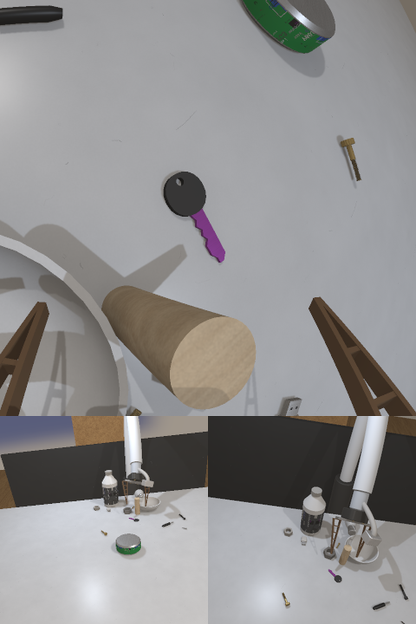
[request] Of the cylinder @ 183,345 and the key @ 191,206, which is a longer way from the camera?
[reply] The key
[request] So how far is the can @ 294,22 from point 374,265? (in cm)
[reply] Approx. 20.3 cm
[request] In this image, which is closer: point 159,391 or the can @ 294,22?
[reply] Point 159,391
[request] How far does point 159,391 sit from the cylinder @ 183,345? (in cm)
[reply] Approx. 9.0 cm
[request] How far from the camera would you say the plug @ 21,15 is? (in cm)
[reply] Approx. 10.2 cm
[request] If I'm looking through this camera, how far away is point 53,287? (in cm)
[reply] Approx. 8.8 cm
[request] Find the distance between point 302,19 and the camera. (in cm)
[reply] Approx. 17.8 cm
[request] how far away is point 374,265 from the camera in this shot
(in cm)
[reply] Approx. 22.9 cm
